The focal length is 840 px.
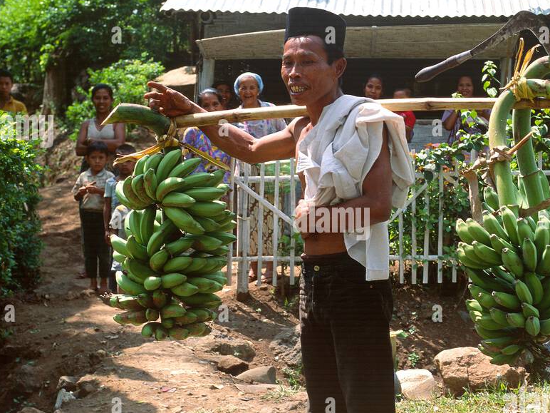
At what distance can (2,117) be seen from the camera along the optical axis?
6565 millimetres

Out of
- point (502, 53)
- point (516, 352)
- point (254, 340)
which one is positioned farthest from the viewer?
point (502, 53)

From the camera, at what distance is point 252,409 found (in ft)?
18.7

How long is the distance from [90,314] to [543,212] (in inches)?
213

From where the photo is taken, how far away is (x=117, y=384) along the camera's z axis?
6.05 m

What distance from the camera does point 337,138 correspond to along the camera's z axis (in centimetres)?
307

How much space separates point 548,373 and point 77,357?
365 centimetres

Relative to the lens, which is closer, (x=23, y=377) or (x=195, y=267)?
(x=195, y=267)

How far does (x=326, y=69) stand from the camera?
10.3ft

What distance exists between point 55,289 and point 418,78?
19.5 feet

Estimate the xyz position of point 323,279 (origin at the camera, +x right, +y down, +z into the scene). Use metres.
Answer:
(0.18, 0.28, 3.14)

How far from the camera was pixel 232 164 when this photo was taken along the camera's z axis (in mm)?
7785

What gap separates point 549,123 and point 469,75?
45.7 inches

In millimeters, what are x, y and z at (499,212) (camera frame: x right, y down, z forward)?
(771, 19, 2841)

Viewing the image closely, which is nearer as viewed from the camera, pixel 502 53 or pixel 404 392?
pixel 404 392

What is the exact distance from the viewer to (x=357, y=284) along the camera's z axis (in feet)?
10.1

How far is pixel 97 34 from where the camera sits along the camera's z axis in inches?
596

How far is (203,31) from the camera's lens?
10.5 meters

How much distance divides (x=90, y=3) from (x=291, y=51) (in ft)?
42.2

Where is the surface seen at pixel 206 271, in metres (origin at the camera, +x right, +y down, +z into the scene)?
(-0.26, 0.24, 3.15)

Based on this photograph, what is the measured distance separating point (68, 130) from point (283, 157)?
37.8 ft

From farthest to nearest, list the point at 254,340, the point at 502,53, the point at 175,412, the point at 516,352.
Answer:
the point at 502,53
the point at 254,340
the point at 175,412
the point at 516,352

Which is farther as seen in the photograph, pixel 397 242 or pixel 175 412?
pixel 397 242
